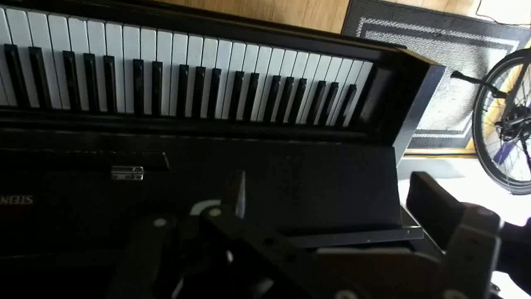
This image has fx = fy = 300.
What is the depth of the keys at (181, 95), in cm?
55.4
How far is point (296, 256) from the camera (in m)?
0.085
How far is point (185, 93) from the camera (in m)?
0.532
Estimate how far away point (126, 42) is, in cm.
46.5
